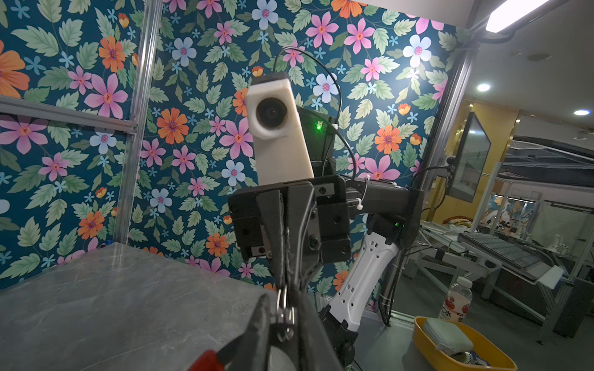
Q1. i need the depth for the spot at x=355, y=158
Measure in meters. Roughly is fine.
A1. About 0.72 meters.

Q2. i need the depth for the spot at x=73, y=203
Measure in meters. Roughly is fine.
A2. About 0.61 meters.

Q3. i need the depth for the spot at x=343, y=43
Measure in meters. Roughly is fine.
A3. About 0.68 meters.

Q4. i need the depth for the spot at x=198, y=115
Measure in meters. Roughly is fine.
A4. About 0.74 meters.

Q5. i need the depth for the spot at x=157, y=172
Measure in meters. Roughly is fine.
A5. About 0.78 meters.

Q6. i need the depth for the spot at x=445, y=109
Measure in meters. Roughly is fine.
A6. About 0.67 meters.

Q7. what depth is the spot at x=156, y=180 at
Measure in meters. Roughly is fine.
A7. About 0.78 meters.

